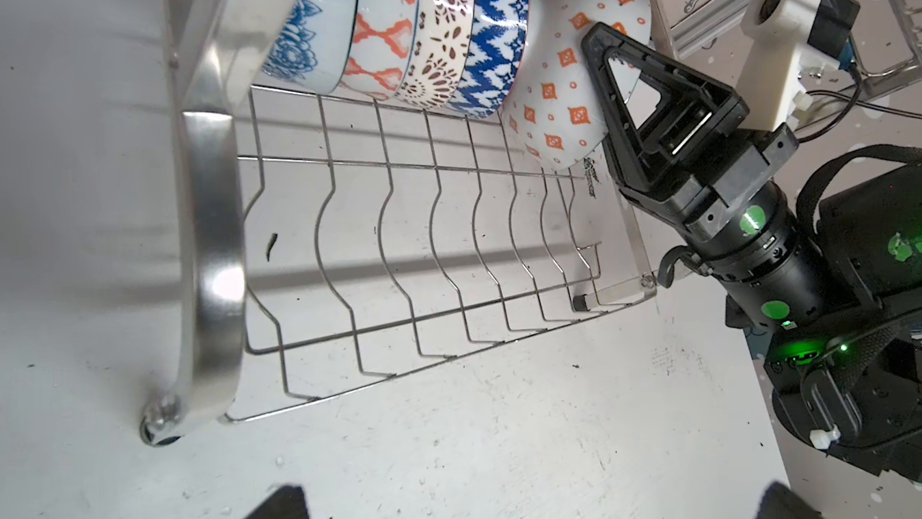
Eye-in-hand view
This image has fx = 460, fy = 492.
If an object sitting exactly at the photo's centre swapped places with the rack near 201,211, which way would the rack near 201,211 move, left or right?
right
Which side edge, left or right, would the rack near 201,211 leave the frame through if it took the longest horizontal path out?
right
